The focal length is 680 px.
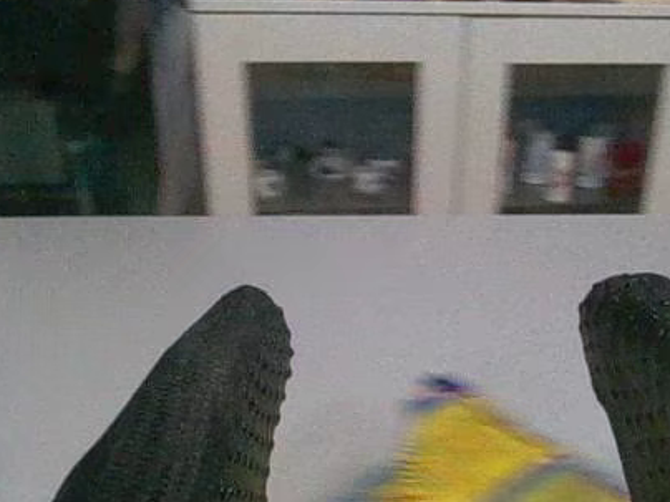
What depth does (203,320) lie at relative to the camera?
0.301 feet

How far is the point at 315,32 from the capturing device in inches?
36.40

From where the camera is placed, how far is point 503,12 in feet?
3.03

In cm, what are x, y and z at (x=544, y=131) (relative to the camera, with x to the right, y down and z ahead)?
(33.3, -19.0, 105.3)

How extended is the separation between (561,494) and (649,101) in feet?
3.10

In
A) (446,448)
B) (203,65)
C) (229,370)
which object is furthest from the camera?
(203,65)

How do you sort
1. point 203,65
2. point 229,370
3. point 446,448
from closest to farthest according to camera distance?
point 229,370 → point 446,448 → point 203,65

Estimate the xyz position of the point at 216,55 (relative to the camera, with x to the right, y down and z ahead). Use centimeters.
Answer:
(-16.0, -26.5, 93.1)

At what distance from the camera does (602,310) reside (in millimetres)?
98

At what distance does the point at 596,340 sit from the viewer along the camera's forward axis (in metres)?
0.10

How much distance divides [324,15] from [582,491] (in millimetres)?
819

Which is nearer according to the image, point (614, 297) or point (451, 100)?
point (614, 297)

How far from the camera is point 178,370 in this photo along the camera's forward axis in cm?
7.7

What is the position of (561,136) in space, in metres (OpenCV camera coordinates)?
(0.364, -0.185, 1.063)

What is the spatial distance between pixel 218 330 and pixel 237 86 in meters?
0.90

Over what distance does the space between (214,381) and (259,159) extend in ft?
3.15

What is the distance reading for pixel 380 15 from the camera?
920 mm

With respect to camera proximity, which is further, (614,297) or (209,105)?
(209,105)

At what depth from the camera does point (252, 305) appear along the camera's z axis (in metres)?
0.10

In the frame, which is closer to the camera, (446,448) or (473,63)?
(446,448)

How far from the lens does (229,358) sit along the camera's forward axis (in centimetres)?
8.0

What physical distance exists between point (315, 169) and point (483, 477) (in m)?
0.87

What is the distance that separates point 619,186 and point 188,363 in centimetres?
112.0
